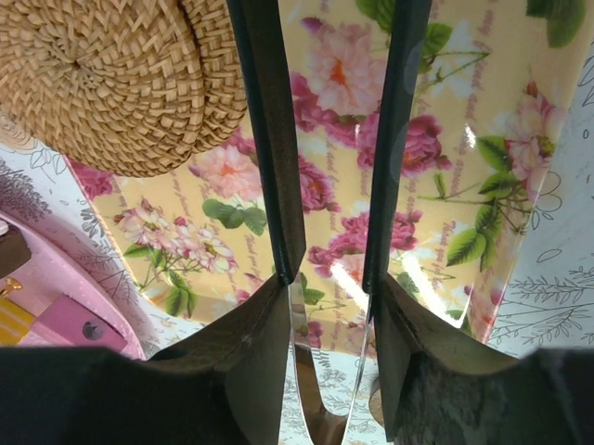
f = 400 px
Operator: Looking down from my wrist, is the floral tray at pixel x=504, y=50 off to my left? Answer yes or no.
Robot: no
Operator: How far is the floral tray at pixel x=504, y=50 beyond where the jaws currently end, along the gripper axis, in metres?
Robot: 0.042
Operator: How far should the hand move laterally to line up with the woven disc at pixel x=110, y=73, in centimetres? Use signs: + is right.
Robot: -8.6
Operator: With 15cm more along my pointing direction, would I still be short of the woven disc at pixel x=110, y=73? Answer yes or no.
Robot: no
